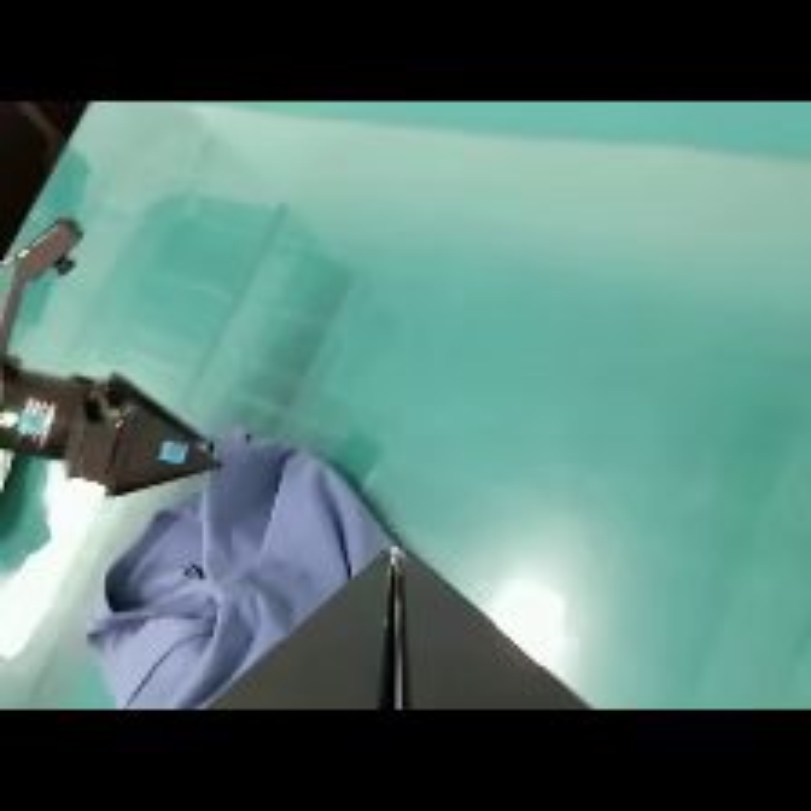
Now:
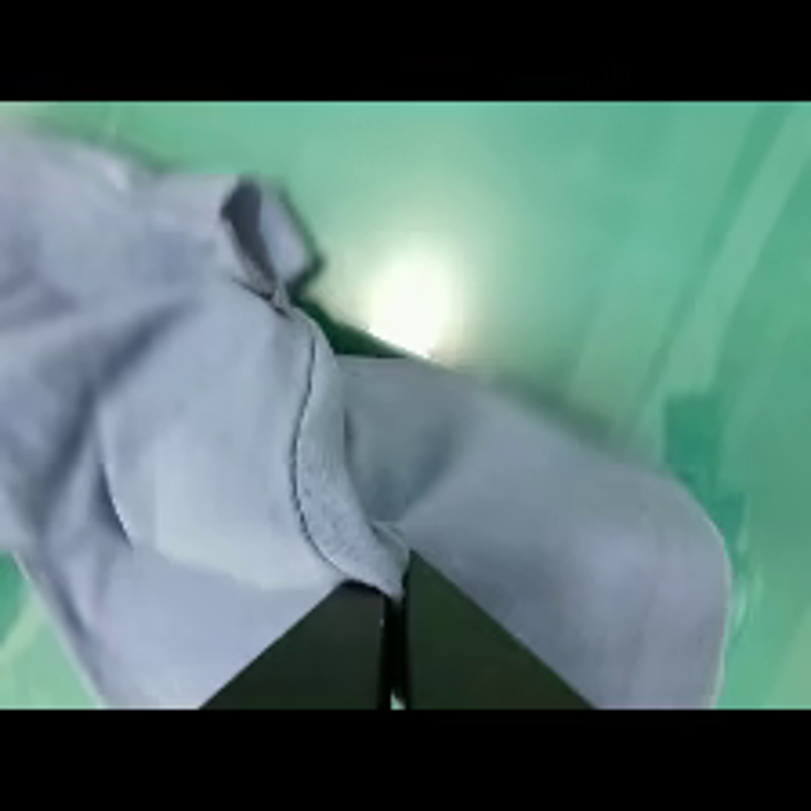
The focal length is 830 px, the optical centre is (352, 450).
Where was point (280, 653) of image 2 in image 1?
on the gripper
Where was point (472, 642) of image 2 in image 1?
on the gripper
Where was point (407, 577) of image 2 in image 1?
on the gripper
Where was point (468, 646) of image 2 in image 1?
on the gripper
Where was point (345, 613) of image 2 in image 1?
on the gripper
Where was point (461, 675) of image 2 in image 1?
on the gripper
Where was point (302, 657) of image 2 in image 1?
on the gripper
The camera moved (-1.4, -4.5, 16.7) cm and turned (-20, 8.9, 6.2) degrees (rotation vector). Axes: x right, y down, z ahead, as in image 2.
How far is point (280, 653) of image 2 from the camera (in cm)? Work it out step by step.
Match in image 1: it moves with the camera, so can't triangulate
Estimated depth ≈ 11.9 cm
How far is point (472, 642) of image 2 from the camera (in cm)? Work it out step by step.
Match in image 1: it moves with the camera, so can't triangulate
Estimated depth ≈ 12.1 cm
